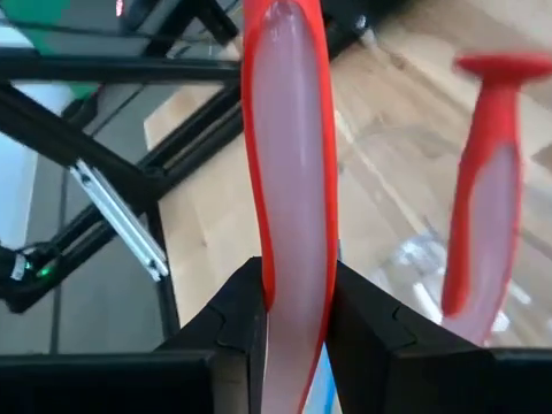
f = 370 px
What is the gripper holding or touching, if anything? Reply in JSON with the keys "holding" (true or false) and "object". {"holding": true, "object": "long object with a red rim and a pale pinkish middle"}
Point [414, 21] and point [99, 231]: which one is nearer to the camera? point [414, 21]
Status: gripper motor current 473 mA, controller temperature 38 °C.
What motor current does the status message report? The reported motor current is 473 mA.
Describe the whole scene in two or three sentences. Black gripper fingers are closed around a long object with a red rim and a pale pinkish middle, above a light wooden surface. A similar red and pale pink object is on the right, near something clear and transparent. On the left there are black bars, a silver metal strip and a small green light.
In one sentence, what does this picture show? It shows a close view of a black gripper holding a red and pale pink object over a wooden surface, with a similar object to the right.
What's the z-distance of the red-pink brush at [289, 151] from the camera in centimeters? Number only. 7.0
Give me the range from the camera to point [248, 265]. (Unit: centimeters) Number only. 9.7
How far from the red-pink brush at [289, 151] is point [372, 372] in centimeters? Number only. 4.2
